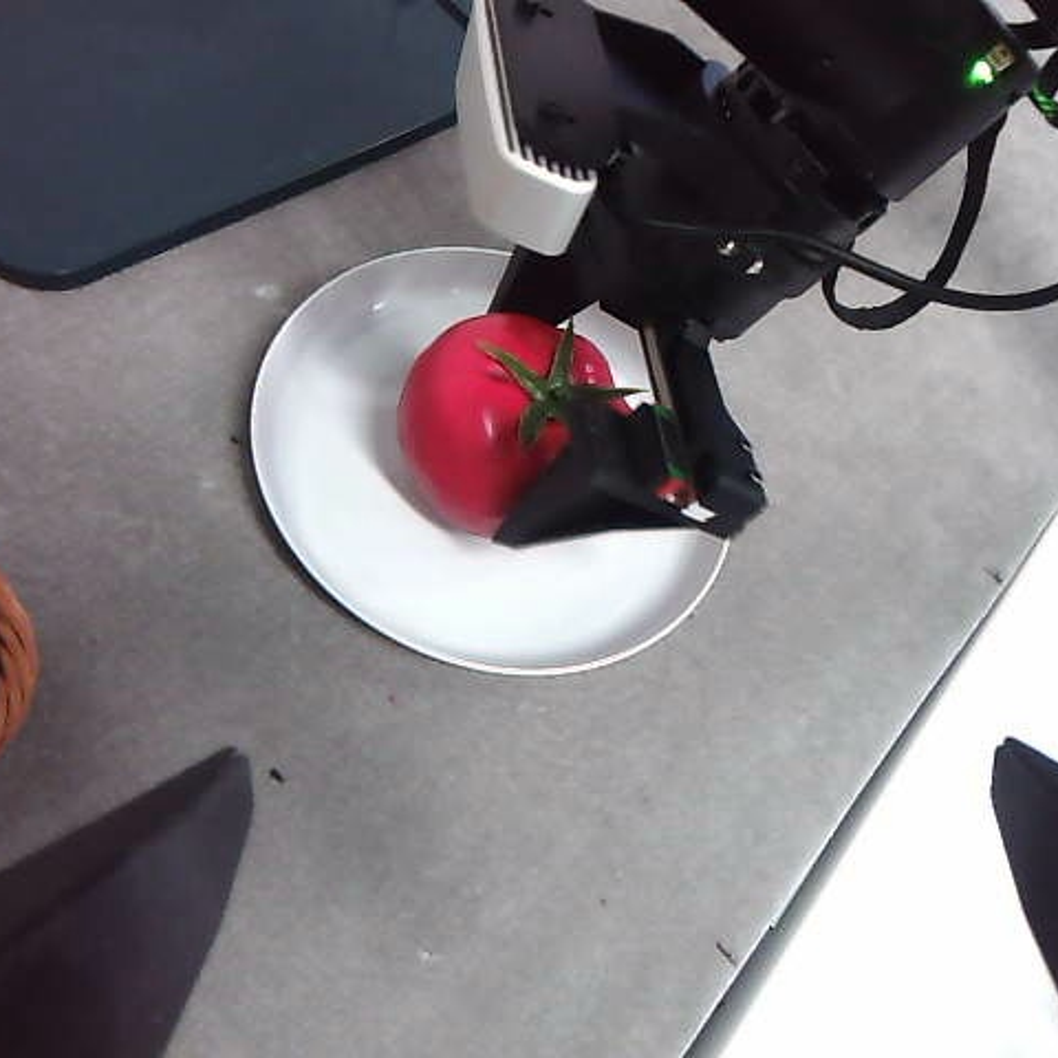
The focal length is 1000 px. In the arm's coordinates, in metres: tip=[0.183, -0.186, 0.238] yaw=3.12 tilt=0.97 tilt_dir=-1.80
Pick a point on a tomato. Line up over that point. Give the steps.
Tomato: pixel (466, 422)
Going straight down, the gripper lands at: (415, 1017)
Error right in the picture ≈ -0.013 m (measured parallel to the ground, though from here the point appears right of the landing spot)
Error up in the picture ≈ 0.166 m
Picture right, in the arm's axes = (cos(yaw), sin(yaw)) = (cos(3.12), sin(3.12)) = (-1.000, 0.022)
Picture up, in the arm's axes = (-sin(yaw), cos(yaw)) = (-0.022, -1.000)
Move = error right × picture right + error up × picture up = -0.013 × (-1.000, 0.022) + 0.166 × (-0.022, -1.000) = (0.009, -0.166) m
Goal = tip + move = (0.183, -0.186) + (0.009, -0.166) = (0.192, -0.352) m
Distance to move = √(0.009² + (-0.166)²) = 0.166 m
Lined up already (within 0.02 m)? 0.166 ≥ 0.02, so no
